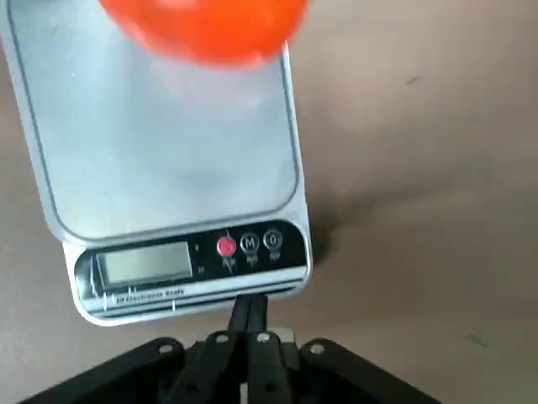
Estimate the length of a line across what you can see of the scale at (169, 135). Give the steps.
Actual span: about 14.4 cm
Opposite edges: (31, 166), (298, 134)
Span in pixels = sqrt((298 - 31)^2 + (166 - 134)^2) = 269 px
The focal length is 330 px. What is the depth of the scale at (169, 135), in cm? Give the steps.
Depth = focal length * actual span / span in pixels = 330 * 14.4 / 269 = 17.7 cm
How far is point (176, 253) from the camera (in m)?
0.200
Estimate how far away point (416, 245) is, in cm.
23.9
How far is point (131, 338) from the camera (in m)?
0.222
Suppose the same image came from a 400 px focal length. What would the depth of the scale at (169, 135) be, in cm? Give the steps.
Depth = focal length * actual span / span in pixels = 400 * 14.4 / 269 = 21.4 cm
